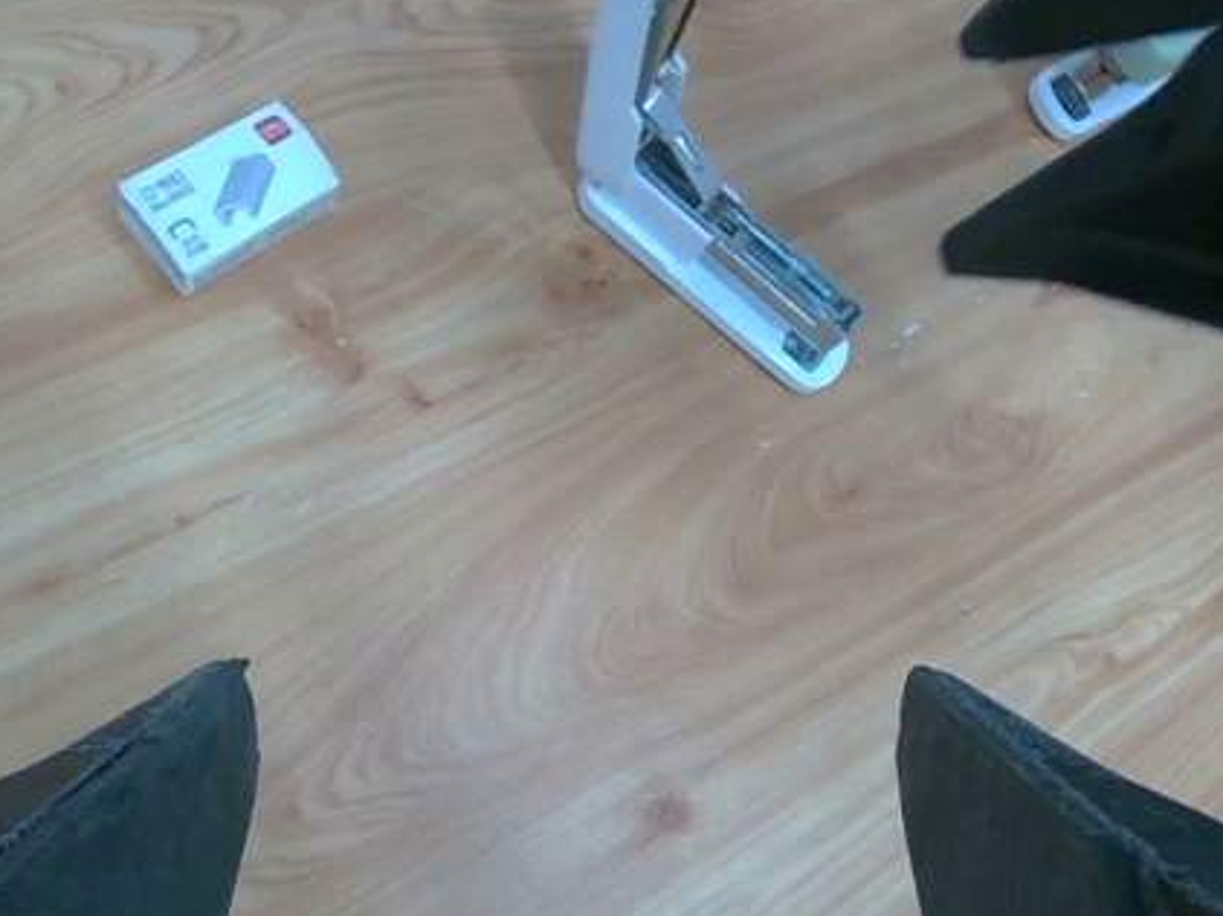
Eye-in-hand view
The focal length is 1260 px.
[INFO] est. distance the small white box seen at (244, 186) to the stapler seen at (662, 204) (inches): 5
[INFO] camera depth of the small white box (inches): 14
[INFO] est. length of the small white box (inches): 2
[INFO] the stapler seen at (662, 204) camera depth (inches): 15
